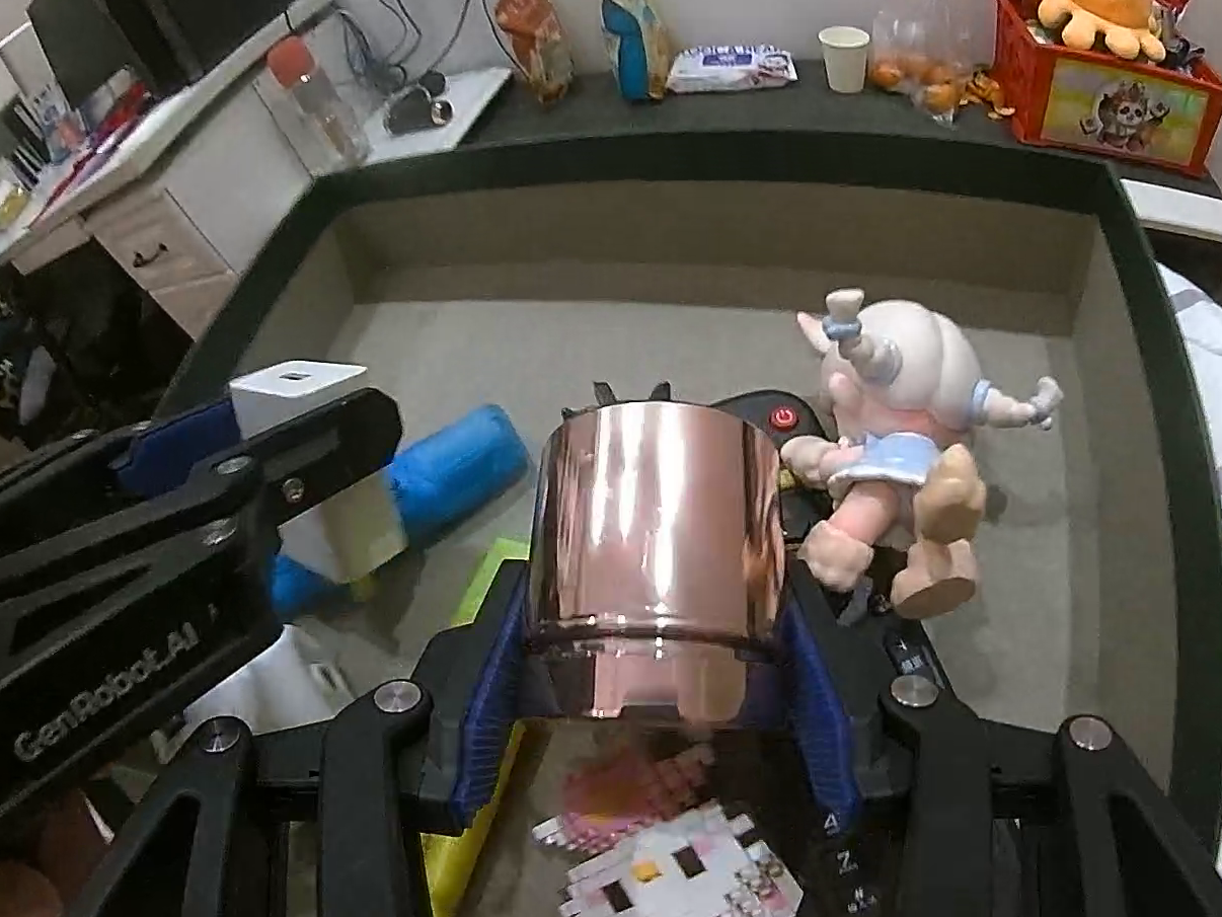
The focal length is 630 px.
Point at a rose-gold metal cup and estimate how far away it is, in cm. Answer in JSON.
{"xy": [659, 542], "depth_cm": 9.5}
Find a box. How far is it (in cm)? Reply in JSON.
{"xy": [1103, 103], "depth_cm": 57.7}
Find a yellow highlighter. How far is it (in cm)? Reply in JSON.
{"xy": [450, 858], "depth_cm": 11.0}
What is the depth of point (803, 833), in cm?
10.6
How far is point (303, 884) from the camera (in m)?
0.111
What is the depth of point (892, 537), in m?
0.120
